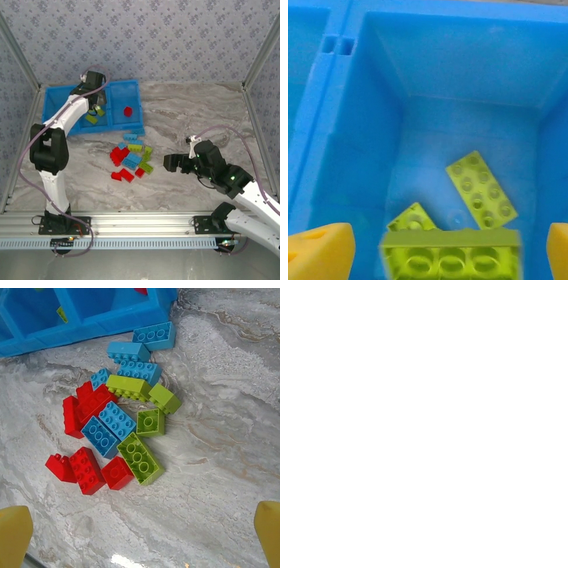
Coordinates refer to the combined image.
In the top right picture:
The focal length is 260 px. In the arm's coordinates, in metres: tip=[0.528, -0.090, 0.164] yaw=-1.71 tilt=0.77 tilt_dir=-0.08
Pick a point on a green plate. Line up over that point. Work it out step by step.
Green plate: pixel (481, 189)
Where the gripper would land: (452, 236)
Gap right in the image ≈ 0.019 m
Gap up in the image ≈ 0.034 m
Image right, in the arm's axes = (cos(yaw), sin(yaw)) = (cos(-1.71), sin(-1.71)) = (-0.139, -0.990)
Image up, in the arm's axes = (-sin(yaw), cos(yaw)) = (0.990, -0.139)
Move = gap right × image right + gap up × image up = 0.019 × (-0.139, -0.990) + 0.034 × (0.990, -0.139) = (0.031, -0.024) m
Target = tip + move = (0.528, -0.090) + (0.031, -0.024) = (0.559, -0.114) m
Length of the move = √(0.031² + (-0.024)²) = 0.039 m
Lined up already (within 0.02 m)? 0.039 ≥ 0.02, so no
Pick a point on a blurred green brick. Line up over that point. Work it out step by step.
Blurred green brick: pixel (452, 264)
Where the gripper would land: (452, 236)
Gap right in the image ≈ 0.000 m
Gap up in the image ≈ -0.011 m
Image right, in the arm's axes = (cos(yaw), sin(yaw)) = (cos(-1.71), sin(-1.71)) = (-0.139, -0.990)
Image up, in the arm's axes = (-sin(yaw), cos(yaw)) = (0.990, -0.139)
Move = gap right × image right + gap up × image up = 0.000 × (-0.139, -0.990) + (-0.011) × (0.990, -0.139) = (-0.011, 0.002) m
Target = tip + move = (0.528, -0.090) + (-0.011, 0.002) = (0.517, -0.088) m
Length of the move = √((-0.011)² + 0.002²) = 0.011 m
Lined up already (within 0.02 m)? 0.011 < 0.02, so yes
